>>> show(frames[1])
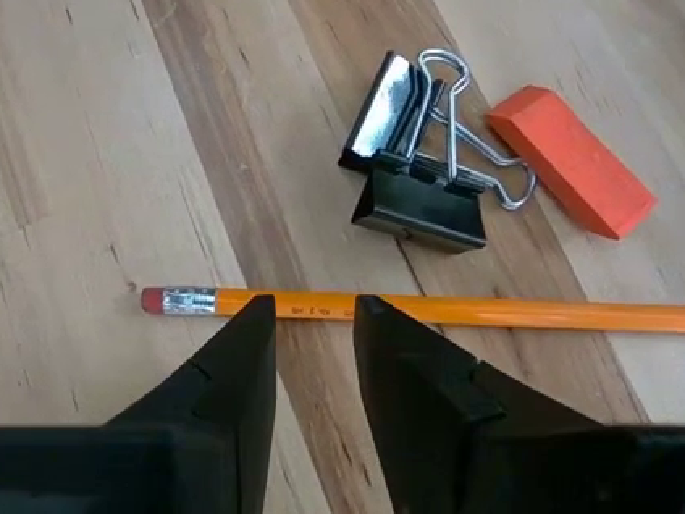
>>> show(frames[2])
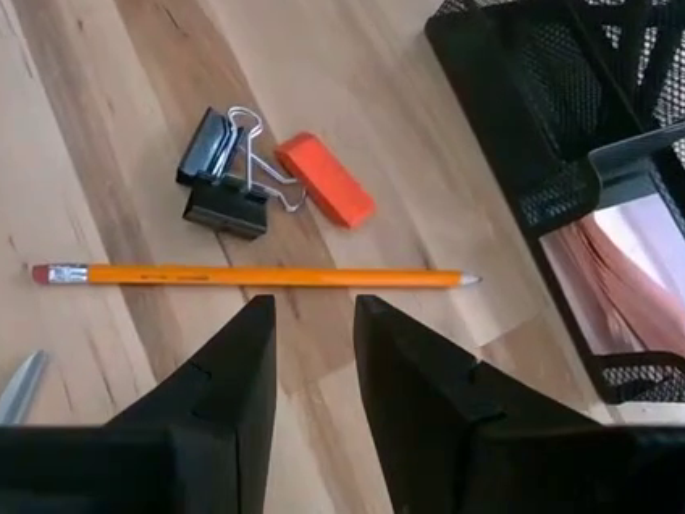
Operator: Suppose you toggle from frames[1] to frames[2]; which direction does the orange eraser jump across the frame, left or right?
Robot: left
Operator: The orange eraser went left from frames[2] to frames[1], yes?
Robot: no
